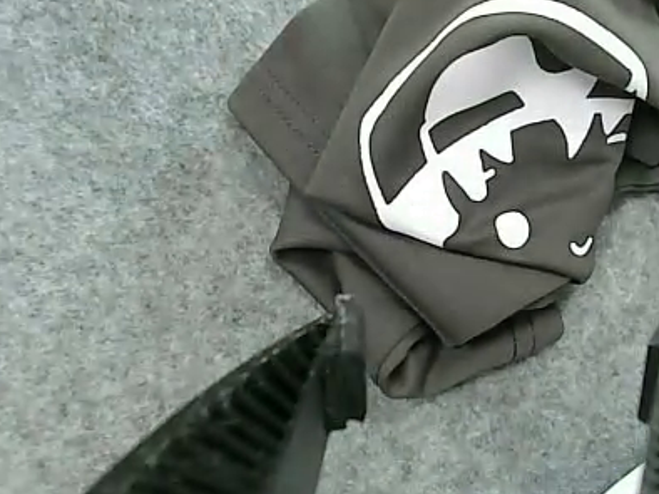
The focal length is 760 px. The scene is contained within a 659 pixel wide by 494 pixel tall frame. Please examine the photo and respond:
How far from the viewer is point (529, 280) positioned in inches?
8.41

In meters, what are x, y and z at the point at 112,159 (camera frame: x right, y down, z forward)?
(-0.067, -0.027, 0.243)

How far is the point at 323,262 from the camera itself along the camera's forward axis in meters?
0.237

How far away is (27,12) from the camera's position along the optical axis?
9.64 inches

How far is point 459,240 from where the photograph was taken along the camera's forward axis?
21.1 centimetres

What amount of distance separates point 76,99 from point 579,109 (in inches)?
6.09

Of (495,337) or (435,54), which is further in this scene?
(495,337)

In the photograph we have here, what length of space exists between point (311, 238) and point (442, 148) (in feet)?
0.162

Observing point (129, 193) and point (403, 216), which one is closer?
point (403, 216)

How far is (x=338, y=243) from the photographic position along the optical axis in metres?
0.228

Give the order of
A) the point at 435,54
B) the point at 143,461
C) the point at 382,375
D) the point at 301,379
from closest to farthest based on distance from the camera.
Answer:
the point at 143,461 < the point at 301,379 < the point at 435,54 < the point at 382,375

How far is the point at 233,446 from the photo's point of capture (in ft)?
0.329

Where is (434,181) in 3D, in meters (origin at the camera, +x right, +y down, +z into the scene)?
(0.029, -0.018, 0.209)

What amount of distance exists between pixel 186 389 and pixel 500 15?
14.3cm

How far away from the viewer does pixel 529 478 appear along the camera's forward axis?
0.788 feet

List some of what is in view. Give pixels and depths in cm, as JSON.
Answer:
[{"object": "dark grey shirt", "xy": [541, 119], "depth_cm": 21.2}]

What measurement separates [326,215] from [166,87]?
69 millimetres

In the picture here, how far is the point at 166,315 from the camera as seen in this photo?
0.789ft
